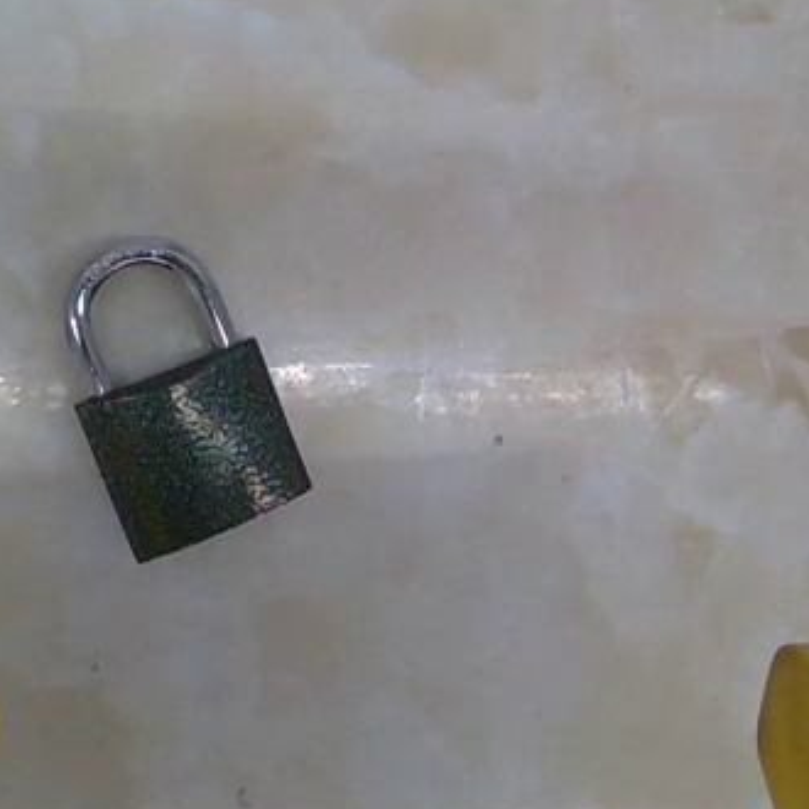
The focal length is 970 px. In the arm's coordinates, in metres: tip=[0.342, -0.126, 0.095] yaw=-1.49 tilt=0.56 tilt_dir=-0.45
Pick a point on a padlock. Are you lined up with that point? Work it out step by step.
Padlock: at (189, 449)
Going straight down, the gripper lands at: (236, 539)
Offset right in the image: about -0.010 m
Offset up in the image: about 0.018 m
Image right, in the arm's axes = (cos(yaw), sin(yaw)) = (cos(-1.49), sin(-1.49)) = (0.081, -0.997)
Image up, in the arm's axes = (-sin(yaw), cos(yaw)) = (0.997, 0.081)
Move = offset right * image right + offset up * image up = -0.010 * (0.081, -0.997) + 0.018 * (0.997, 0.081) = (0.017, 0.011) m
Goal = tip + move = (0.342, -0.126) + (0.017, 0.011) = (0.359, -0.115) m
Length of the move = sqrt(0.017^2 + 0.011^2) = 0.02025 m
Lined up (within 0.02 m)? 0.02025 >= 0.02, so no
